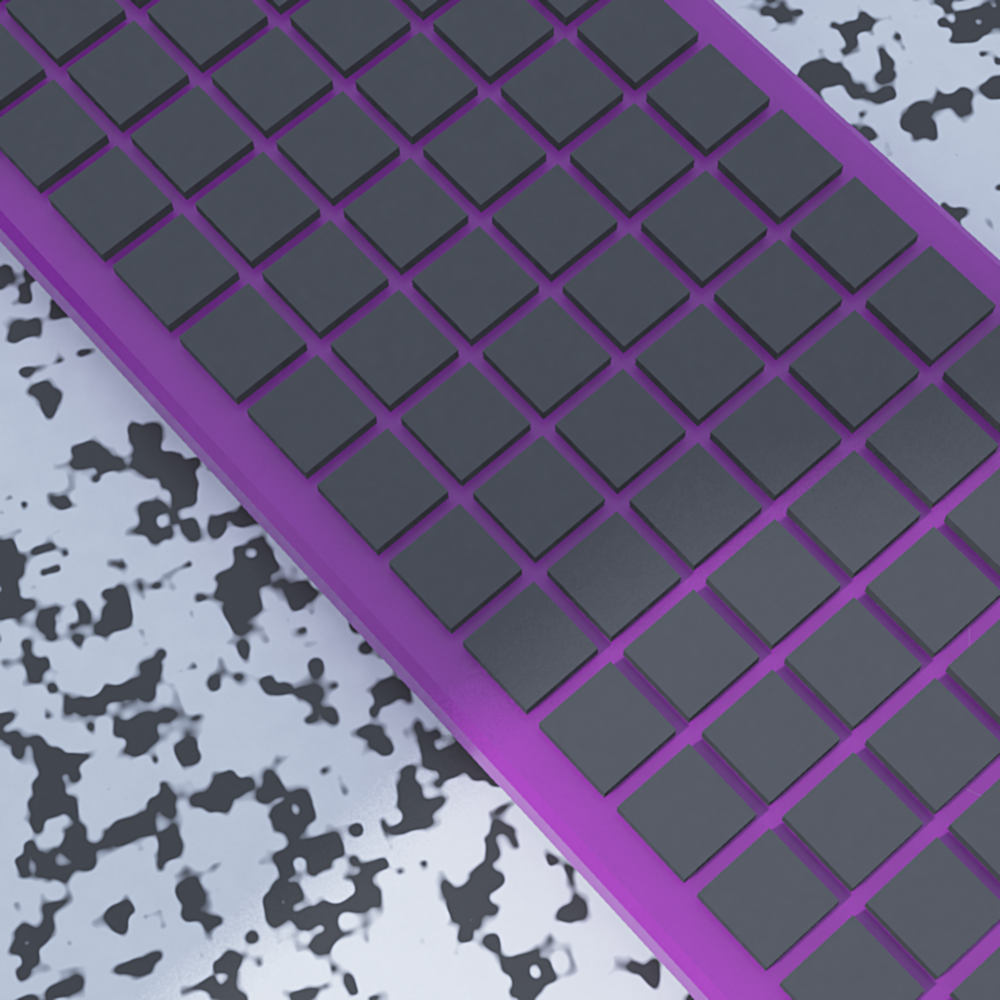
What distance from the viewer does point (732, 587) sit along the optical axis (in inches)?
15.53

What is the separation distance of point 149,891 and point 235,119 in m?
0.142

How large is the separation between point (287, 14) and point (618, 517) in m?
0.120

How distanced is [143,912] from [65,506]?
0.076 meters

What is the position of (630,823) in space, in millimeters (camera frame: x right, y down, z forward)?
(21, 53, 381)

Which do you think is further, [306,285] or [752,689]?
[306,285]

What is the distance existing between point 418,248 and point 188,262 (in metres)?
0.041

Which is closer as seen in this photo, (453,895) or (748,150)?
(453,895)

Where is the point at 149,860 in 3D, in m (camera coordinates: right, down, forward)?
(-0.059, 0.061, 0.396)

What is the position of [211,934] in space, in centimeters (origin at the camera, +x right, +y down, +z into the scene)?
(-4.8, 7.2, 39.1)

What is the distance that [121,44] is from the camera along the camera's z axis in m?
0.437

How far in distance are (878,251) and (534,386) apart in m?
0.067

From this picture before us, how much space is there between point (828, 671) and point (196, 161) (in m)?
0.147

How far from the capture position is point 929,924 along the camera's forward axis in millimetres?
373

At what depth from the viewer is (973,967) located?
373 mm

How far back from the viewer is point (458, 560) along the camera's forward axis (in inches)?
15.64

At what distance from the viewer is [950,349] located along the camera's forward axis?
413 millimetres

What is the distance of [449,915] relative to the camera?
0.392 m

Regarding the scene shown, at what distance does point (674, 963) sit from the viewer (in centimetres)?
37.7

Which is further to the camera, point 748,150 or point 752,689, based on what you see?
point 748,150

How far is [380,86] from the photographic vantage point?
43.2 cm
